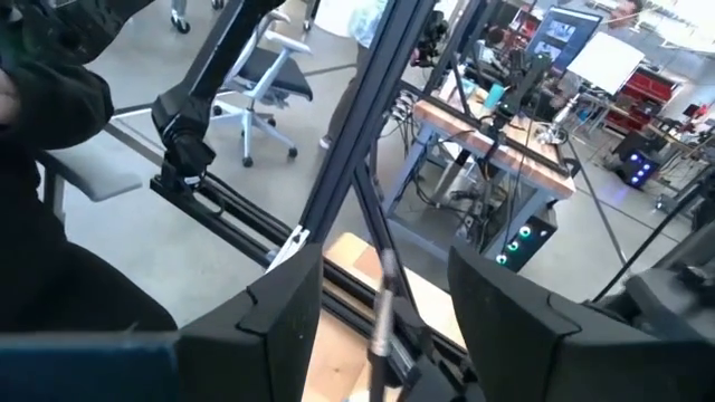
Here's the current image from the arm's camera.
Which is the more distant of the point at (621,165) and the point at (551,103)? point at (621,165)
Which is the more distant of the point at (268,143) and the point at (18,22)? point at (268,143)
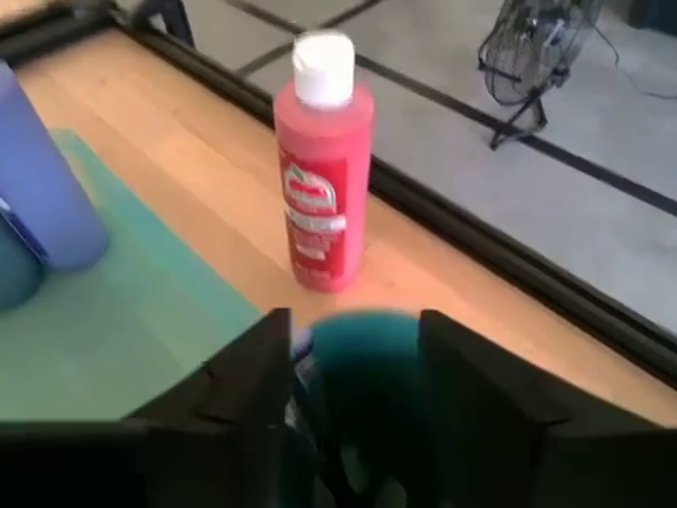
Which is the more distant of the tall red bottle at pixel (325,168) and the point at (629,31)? point at (629,31)
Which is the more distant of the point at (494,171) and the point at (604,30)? point at (604,30)
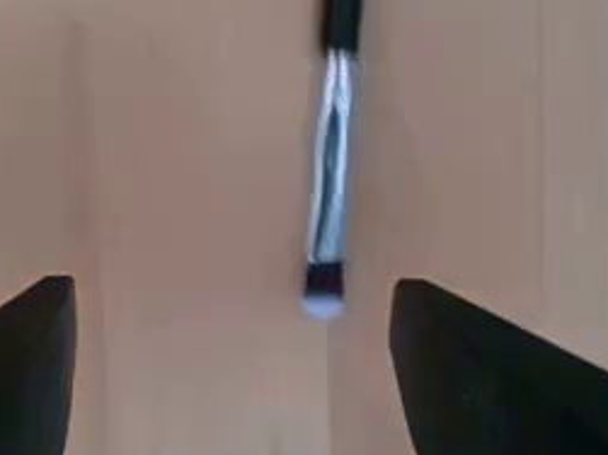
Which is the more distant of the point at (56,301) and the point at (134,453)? point at (134,453)
